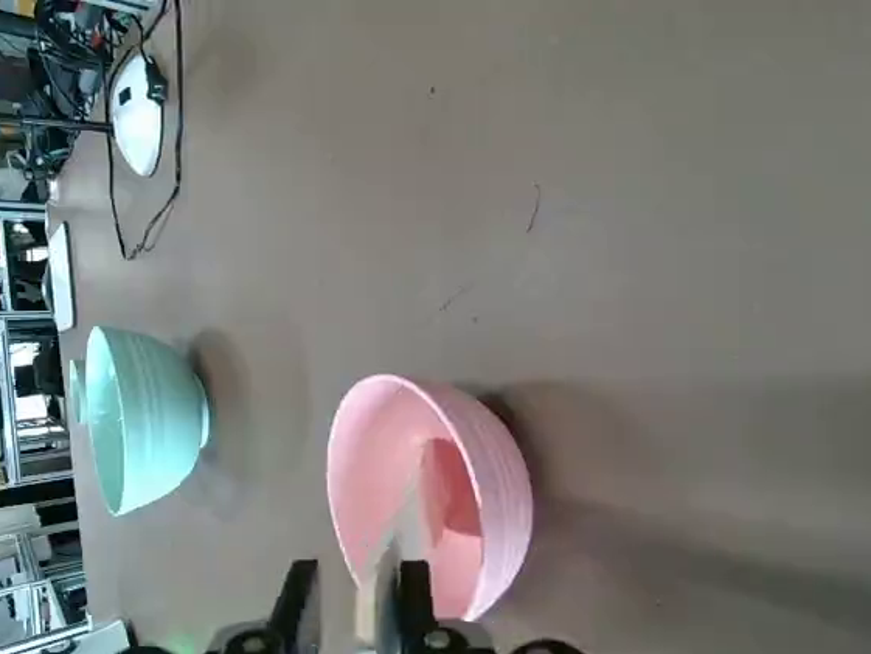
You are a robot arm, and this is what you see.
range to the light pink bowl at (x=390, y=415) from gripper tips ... 15.3 cm
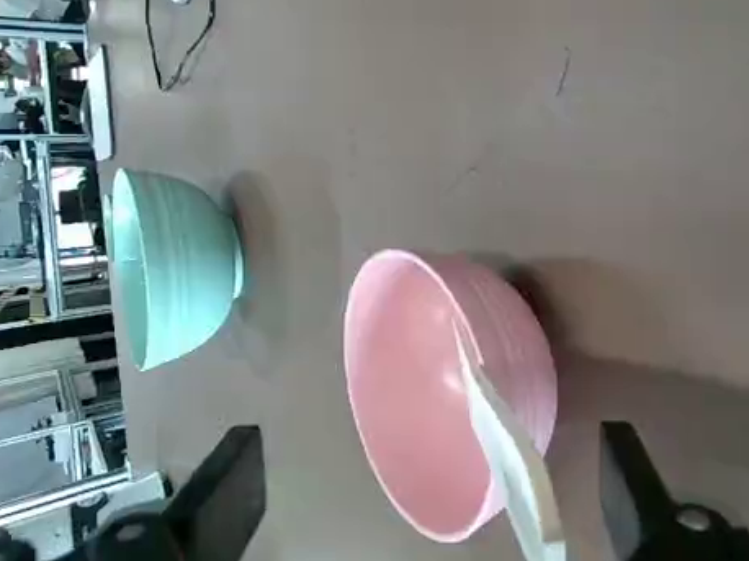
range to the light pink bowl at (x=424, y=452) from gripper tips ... 15.2 cm
